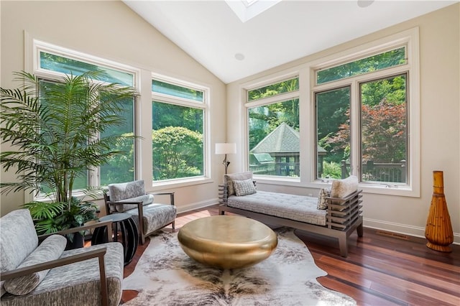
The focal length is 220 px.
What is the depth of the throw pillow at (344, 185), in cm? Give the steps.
Edges: (330, 191), (358, 183)
Actual size ≈ 36.8 cm
Apparent size = √((358 − 330)² + (191 − 183)²) = 29 px
Depth = focal length × actual size / apparent size = 220 × 36.8 / 29 = 279.2 cm
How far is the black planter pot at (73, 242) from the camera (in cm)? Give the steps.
Edges: (75, 232), (75, 248)
Actual size ≈ 18.1 cm
Apparent size = 248 − 232 = 16 px
Depth = focal length × actual size / apparent size = 220 × 18.1 / 16 = 248.9 cm
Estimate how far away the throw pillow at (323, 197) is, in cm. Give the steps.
Edges: (325, 188), (321, 209)
Actual size ≈ 29.8 cm
Apparent size = √((325 − 321)² + (209 − 188)²) = 21 px
Depth = focal length × actual size / apparent size = 220 × 29.8 / 21 = 312.2 cm
